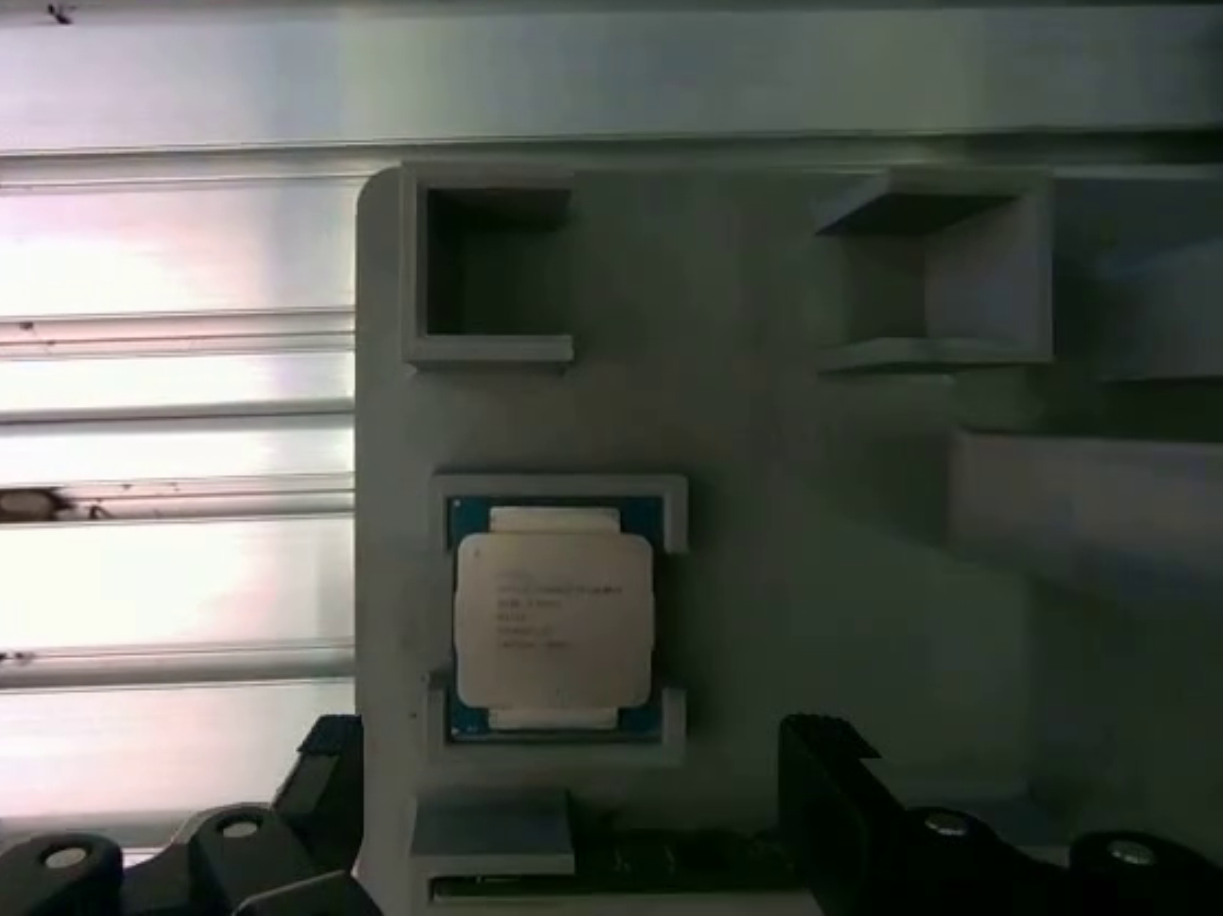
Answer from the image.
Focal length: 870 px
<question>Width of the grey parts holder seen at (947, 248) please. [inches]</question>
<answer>approx. 1.8 inches</answer>
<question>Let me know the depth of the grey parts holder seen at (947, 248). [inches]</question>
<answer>approx. 7.6 inches</answer>
